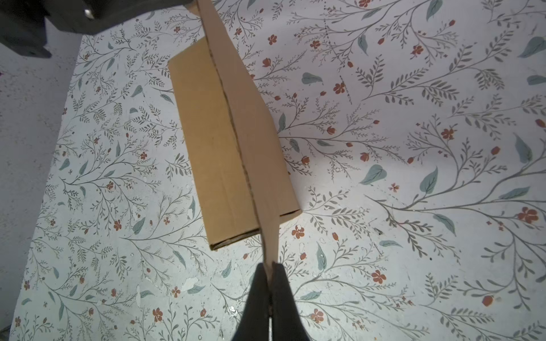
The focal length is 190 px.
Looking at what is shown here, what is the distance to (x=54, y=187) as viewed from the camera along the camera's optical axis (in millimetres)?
414

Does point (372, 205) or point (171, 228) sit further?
point (171, 228)

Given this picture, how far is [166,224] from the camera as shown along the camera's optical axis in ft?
1.057

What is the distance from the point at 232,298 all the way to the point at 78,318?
1.005ft

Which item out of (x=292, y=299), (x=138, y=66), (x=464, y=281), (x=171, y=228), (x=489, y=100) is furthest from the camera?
(x=138, y=66)

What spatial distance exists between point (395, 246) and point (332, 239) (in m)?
0.074

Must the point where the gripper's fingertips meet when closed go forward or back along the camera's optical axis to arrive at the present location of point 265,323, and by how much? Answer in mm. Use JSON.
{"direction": "back", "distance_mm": 34}

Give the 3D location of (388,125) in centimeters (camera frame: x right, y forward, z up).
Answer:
(15.8, 25.7, 5.2)

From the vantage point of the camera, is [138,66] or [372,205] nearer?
[372,205]

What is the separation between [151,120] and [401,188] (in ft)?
1.411

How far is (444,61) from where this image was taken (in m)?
0.251

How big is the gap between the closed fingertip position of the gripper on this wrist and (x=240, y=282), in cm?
21.1

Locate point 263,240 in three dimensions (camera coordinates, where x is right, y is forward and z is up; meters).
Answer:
(-0.004, 0.094, -0.034)

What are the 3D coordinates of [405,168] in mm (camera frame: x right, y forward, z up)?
(172, 243, -2)

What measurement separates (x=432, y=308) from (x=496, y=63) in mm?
285

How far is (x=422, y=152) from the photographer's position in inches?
9.50

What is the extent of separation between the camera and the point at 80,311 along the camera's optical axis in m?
0.341

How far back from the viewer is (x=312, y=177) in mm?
272

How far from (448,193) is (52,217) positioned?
0.696m

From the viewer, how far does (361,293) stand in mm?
233

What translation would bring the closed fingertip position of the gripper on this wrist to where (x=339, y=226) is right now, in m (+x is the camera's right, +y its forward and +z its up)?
(0.090, 0.157, -0.022)

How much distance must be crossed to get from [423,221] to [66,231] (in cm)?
61.5

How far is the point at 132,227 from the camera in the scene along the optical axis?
34.0 centimetres

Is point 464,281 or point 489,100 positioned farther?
point 489,100

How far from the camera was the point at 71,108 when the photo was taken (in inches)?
17.35

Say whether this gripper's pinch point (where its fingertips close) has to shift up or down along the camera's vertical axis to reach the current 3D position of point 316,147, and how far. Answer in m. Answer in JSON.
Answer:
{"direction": "up", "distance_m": 0.077}

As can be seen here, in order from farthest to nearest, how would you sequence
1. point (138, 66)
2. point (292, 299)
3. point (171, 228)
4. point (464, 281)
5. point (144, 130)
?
point (138, 66), point (144, 130), point (171, 228), point (464, 281), point (292, 299)
